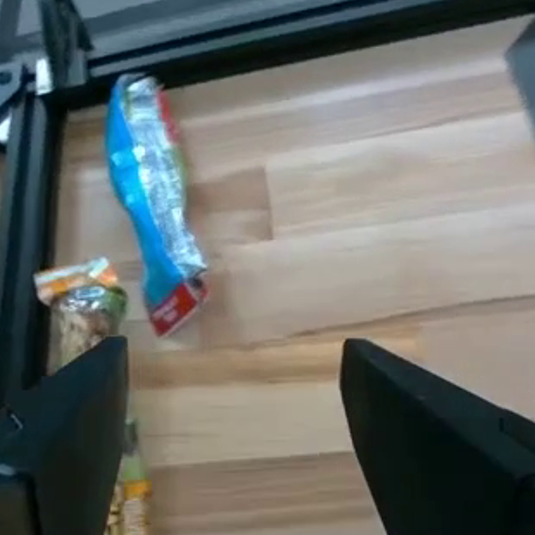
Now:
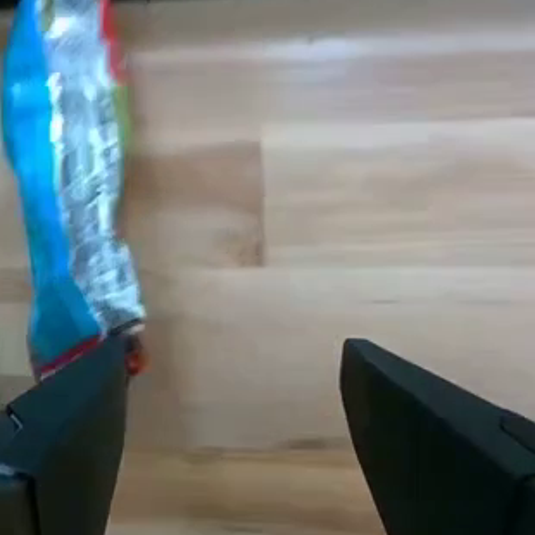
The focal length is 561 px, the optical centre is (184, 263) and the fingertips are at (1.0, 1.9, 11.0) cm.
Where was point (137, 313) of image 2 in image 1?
[202, 266]
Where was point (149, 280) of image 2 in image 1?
[206, 252]
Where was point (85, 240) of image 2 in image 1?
[169, 232]
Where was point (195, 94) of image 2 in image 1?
[221, 142]
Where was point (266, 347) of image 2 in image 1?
[279, 283]
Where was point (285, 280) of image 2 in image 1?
[287, 244]
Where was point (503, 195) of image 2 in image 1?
[415, 177]
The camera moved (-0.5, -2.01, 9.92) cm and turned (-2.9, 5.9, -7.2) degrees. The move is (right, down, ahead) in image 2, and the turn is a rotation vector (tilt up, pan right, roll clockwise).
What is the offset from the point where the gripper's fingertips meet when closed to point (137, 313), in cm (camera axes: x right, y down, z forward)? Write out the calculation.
In image 1: (202, 266)
Lens distortion: small
Without the rotation = (202, 266) rotated by (2.9, -5.9, 7.2) degrees = (146, 236)
Parallax in y = 236 - 313 = -77 px
Pixels from centre = 236 - 263 = -27 px
Depth = (focal length * move down - pixels from centre * move ahead) / parallax = (561 * (-2.01) - (-27) * 9.92) / (-77) = (-1127.61 - (-267.84)) / (-77) = -859.77 / (-77) = 11.2 cm
Right of the camera = (x - centre x) * depth / focal length = (137 - 184) * 11.2 / 561 = -0.9 cm
Down from the camera = (y - centre y) * depth / focal length = (313 - 263) * 11.2 / 561 = 1.0 cm
From the fingertips = (right, down, depth) - fingertips = (-0.9, 1.0, 11.2) - (1.0, 1.9, 11.0) = (-1.9, -0.9, 0.2) cm
If I closed now, would that point be between the fingertips? maybe
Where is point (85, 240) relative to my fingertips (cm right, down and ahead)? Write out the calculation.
In image 1: (169, 232)
Lens distortion: small
Without the rotation = (169, 232) rotated by (2.9, -5.9, 7.2) degrees = (117, 198)
Parallax in y = 198 - 240 = -42 px
Pixels from centre = 198 - 263 = -65 px
Depth = (focal length * move down - pixels from centre * move ahead) / parallax = (561 * (-2.01) - (-65) * 9.92) / (-42) = (-1127.61 - (-644.8)) / (-42) = -482.81 / (-42) = 11.5 cm
Right of the camera = (x - centre x) * depth / focal length = (85 - 184) * 11.5 / 561 = -2.0 cm
Down from the camera = (y - centre y) * depth / focal length = (240 - 263) * 11.5 / 561 = -0.5 cm
From the fingertips = (right, down, depth) - fingertips = (-2.0, -0.5, 11.5) - (1.0, 1.9, 11.0) = (-3.0, -2.4, 0.5) cm
If I closed now, would that point be between the fingertips? no
